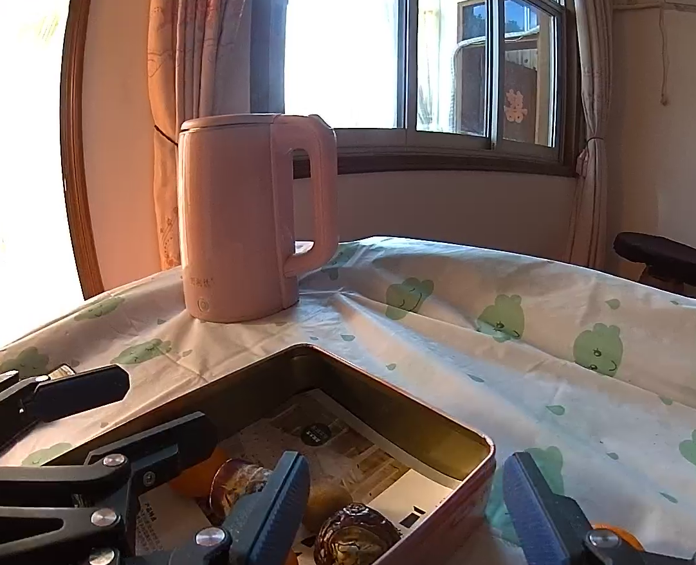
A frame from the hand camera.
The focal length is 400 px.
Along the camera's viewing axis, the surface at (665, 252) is 1.449 m out.
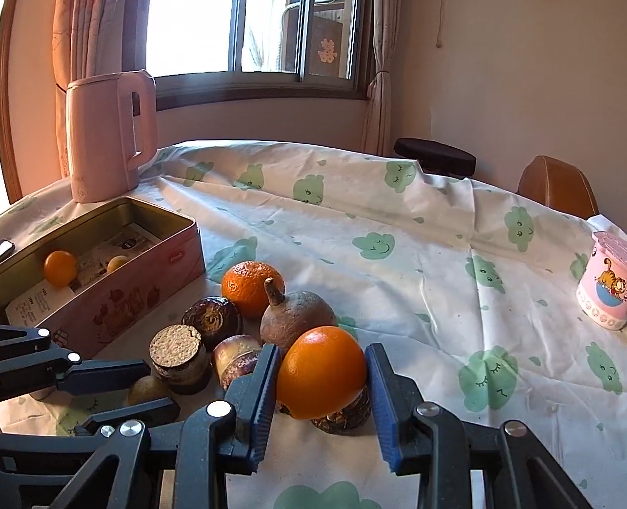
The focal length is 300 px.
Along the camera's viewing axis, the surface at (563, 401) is 0.144 m out.
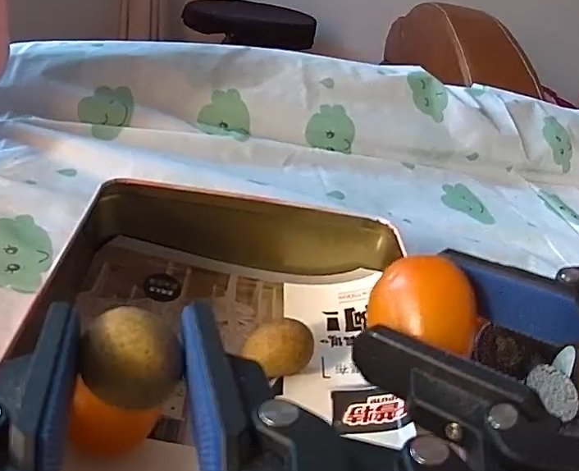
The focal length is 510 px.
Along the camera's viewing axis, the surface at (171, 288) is 0.242 m out.
